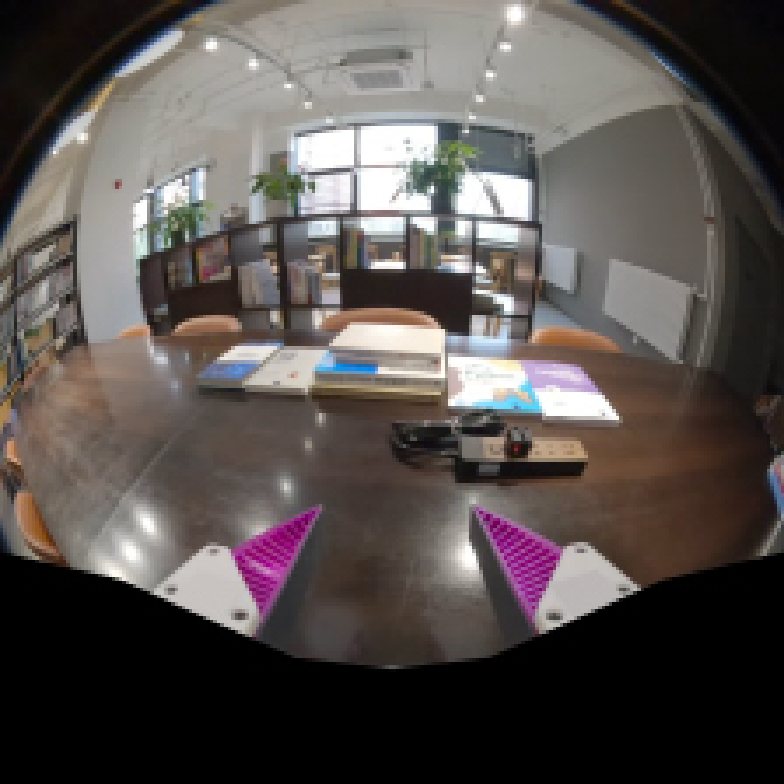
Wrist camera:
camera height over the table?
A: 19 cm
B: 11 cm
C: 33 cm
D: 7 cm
C
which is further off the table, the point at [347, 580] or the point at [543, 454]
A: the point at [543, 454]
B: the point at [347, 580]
A
